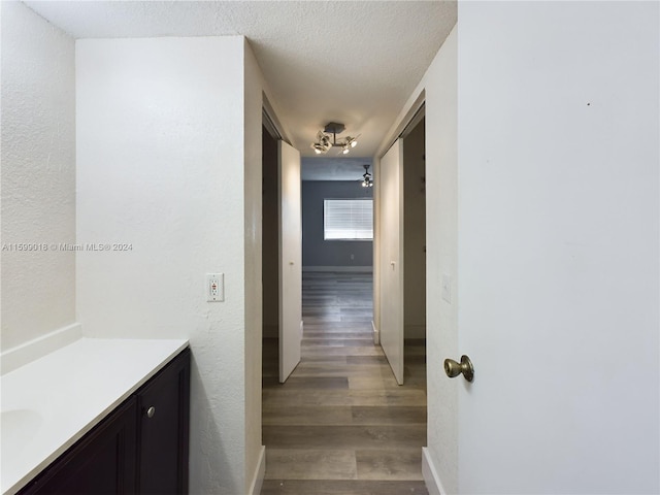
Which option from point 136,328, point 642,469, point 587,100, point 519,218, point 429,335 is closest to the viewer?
point 642,469

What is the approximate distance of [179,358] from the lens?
1.22 meters

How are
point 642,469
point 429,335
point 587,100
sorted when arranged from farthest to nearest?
point 429,335, point 587,100, point 642,469

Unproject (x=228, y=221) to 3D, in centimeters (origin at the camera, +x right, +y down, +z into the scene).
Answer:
(-45, -12, 126)

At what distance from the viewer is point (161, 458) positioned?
1.09 m

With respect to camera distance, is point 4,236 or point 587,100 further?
point 4,236

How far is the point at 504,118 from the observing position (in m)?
0.59

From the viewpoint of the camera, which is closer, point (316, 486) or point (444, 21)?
point (444, 21)

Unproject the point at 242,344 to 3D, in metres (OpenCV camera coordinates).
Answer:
(-0.39, 0.44, 1.28)

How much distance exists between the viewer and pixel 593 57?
1.31ft

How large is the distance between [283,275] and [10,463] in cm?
186

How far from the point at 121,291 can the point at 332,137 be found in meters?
2.10

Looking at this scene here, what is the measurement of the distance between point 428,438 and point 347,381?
1056 millimetres

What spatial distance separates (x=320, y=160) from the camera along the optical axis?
5.14 m

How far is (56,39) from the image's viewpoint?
1.19 metres

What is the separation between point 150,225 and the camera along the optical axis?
128cm

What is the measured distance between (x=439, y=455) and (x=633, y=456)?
1315mm

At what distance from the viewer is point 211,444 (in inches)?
50.9

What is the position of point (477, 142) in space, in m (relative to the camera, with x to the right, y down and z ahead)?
(0.37, -0.26, 0.70)

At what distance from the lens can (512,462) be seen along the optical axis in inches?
22.2

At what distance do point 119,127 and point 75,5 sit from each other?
43cm

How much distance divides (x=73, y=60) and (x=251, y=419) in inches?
72.4

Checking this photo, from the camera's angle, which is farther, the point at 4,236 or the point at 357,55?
the point at 357,55
